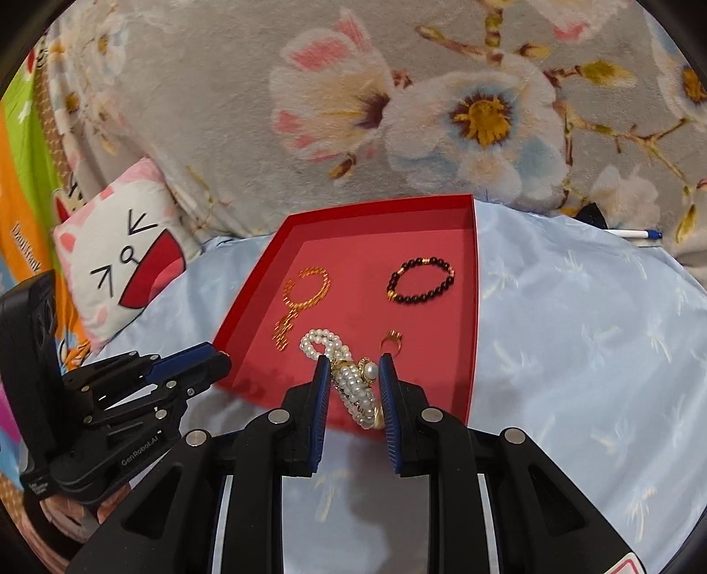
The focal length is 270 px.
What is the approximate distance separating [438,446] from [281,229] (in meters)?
0.332

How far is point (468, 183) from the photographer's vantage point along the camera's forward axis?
0.303 metres

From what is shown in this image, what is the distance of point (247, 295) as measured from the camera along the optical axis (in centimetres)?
29.7

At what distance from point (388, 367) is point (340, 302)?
18.5 centimetres

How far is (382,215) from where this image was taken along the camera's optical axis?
315 mm

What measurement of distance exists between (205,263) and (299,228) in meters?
0.238

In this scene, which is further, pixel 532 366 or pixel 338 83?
pixel 338 83

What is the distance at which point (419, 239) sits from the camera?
30.8cm

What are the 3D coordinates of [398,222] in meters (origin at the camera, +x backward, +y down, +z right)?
(-0.317, -0.089, 0.051)

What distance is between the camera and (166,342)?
35.9cm

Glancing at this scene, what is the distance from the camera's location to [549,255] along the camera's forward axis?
229 millimetres

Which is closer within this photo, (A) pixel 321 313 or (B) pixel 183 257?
(A) pixel 321 313

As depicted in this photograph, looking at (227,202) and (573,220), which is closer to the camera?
(573,220)

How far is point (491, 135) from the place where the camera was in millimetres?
237

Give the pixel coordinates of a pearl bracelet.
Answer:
(349, 375)

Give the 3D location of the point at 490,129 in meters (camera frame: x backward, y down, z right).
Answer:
(-0.231, -0.183, 0.147)

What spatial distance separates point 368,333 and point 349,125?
0.245 m

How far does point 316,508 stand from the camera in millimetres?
161
